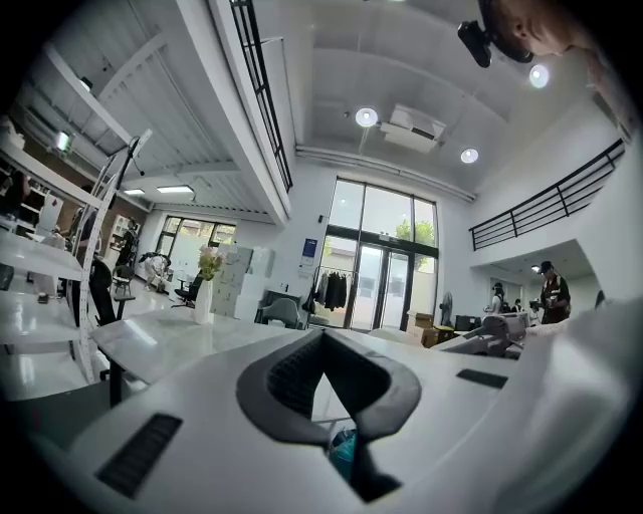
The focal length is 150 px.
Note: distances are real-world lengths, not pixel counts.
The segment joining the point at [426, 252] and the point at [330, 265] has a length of 9.8ft.
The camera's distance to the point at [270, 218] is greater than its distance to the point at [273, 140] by 4.6ft.
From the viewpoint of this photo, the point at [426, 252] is 13.3ft away.
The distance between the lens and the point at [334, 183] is 13.8ft.
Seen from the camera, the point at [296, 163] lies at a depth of 14.2ft.
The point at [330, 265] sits 12.9ft from the camera.
